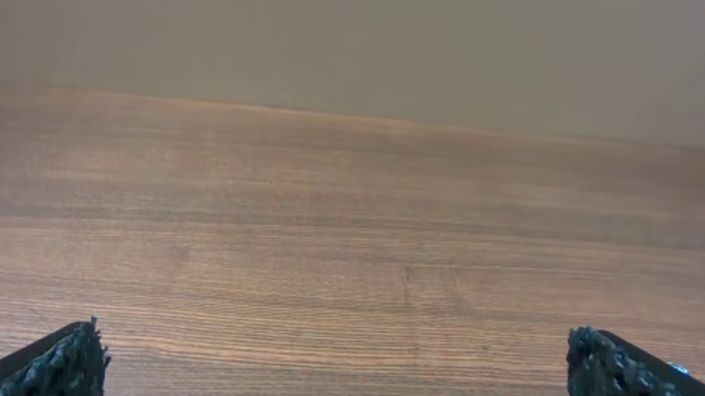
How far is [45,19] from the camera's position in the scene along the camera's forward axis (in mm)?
556

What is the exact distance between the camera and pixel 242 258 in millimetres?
379

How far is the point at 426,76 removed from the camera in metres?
0.61

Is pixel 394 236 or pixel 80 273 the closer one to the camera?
pixel 80 273

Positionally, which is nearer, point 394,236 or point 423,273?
point 423,273

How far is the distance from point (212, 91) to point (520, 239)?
0.40 metres

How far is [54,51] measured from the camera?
1.891 ft

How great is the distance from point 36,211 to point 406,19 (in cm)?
42.0

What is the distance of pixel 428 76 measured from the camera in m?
0.61

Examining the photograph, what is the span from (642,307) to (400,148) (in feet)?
0.93

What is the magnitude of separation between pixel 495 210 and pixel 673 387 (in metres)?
0.41

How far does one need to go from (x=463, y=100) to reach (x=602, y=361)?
22.26 inches

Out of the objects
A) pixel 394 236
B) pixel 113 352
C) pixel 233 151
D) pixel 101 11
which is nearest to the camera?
pixel 113 352

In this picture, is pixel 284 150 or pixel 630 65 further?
pixel 630 65

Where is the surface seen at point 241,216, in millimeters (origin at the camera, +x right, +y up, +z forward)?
(-94, -15, 423)

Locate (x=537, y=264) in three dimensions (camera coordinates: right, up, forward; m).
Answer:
(0.153, -0.054, 0.416)

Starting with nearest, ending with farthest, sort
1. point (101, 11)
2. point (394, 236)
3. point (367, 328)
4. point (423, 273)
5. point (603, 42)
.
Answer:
point (367, 328), point (423, 273), point (394, 236), point (101, 11), point (603, 42)

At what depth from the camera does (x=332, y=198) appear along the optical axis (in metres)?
0.46

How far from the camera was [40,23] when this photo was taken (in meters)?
0.56

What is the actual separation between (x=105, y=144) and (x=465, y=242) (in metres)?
0.36

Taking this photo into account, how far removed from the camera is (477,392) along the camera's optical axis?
0.995 feet

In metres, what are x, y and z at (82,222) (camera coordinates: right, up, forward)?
(-0.212, -0.019, 0.390)

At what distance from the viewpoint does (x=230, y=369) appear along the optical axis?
0.29m
